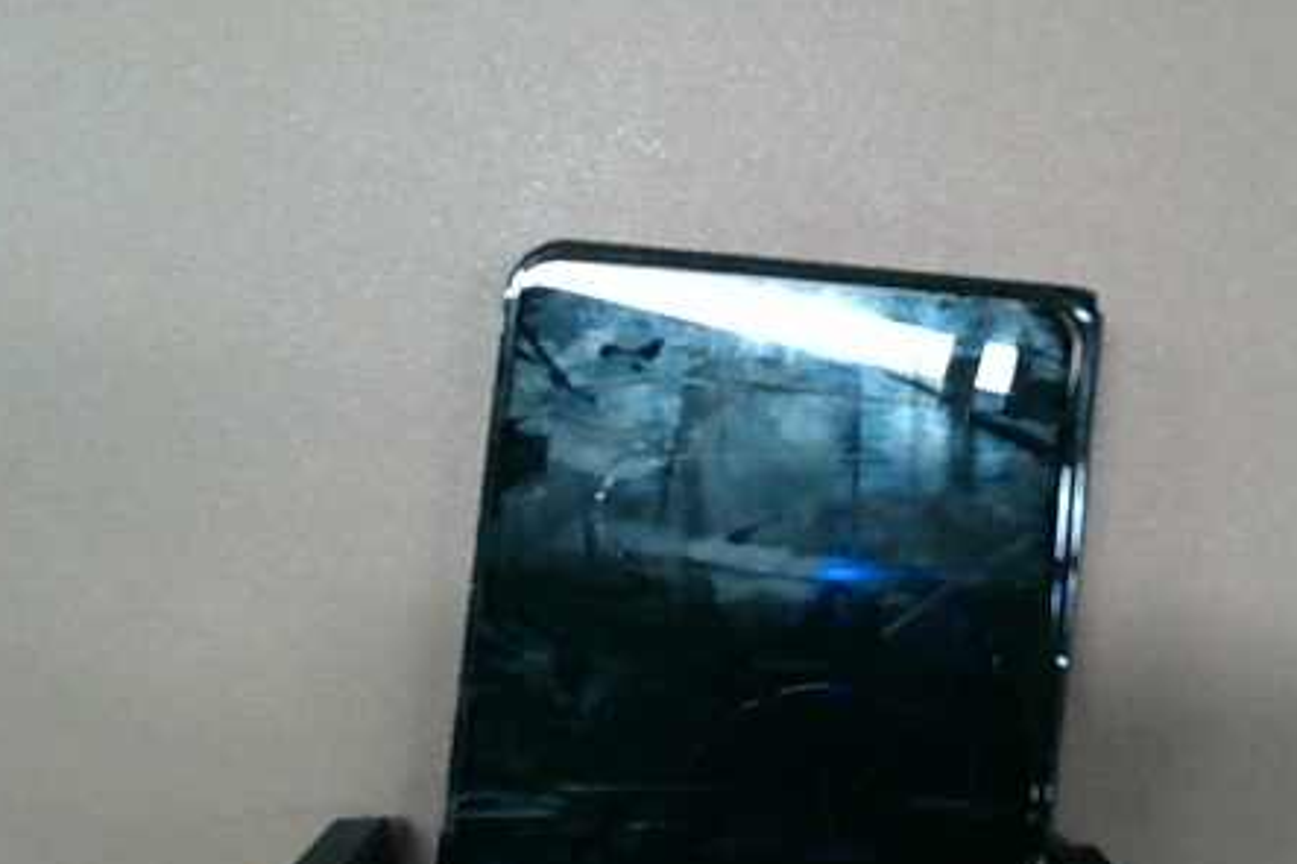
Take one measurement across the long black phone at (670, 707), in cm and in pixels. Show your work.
Physical size ~ 7.2 cm
Opposite edges: (460, 688), (1058, 743)
Size in pixels = sqrt((1058 - 460)**2 + (743 - 688)**2) = 601 px
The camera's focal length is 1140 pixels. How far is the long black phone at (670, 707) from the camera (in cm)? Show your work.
Depth = focal length * physical size / size in pixels = 1140 * 7.2 / 601 = 13.7 cm
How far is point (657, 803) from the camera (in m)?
0.135
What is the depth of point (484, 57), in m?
0.151
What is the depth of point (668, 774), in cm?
13.5
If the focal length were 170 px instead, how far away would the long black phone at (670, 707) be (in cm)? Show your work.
Depth = focal length * physical size / size in pixels = 170 * 7.2 / 601 = 2.0 cm
